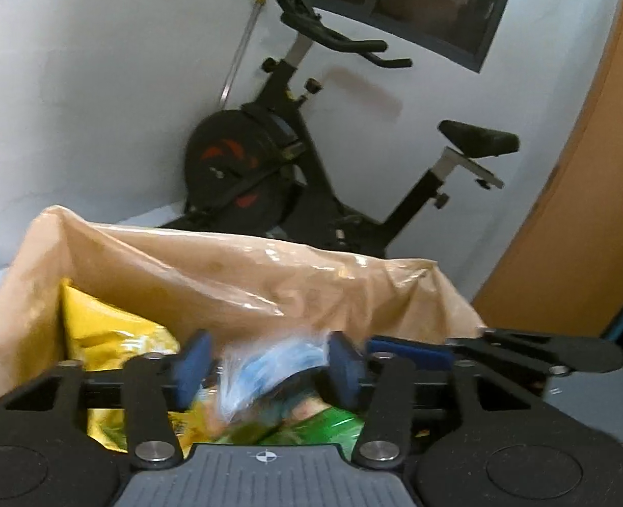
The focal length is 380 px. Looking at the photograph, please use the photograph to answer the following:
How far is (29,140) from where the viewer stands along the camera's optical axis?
803 millimetres

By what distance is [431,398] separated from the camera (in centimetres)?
8.9

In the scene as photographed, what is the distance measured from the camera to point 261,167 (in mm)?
1238

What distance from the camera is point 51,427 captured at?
5.6 cm

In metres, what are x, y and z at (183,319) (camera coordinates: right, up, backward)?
(-0.088, -0.046, -0.252)

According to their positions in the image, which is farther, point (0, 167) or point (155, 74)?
point (155, 74)

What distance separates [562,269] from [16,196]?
4.566 feet

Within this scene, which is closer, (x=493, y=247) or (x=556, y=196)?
(x=556, y=196)

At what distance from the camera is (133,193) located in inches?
51.91

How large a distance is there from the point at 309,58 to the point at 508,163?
0.82m

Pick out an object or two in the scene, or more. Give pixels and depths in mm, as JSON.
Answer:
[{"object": "tan plastic bag", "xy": [223, 271], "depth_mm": 251}]

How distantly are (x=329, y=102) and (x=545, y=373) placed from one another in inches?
53.94

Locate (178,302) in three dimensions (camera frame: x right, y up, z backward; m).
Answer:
(-0.089, -0.033, -0.245)

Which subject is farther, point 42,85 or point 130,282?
point 42,85

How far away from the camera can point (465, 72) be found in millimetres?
1114

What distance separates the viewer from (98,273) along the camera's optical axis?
21.6 centimetres

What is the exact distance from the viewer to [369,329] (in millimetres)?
317

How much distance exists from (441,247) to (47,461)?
4.557 ft
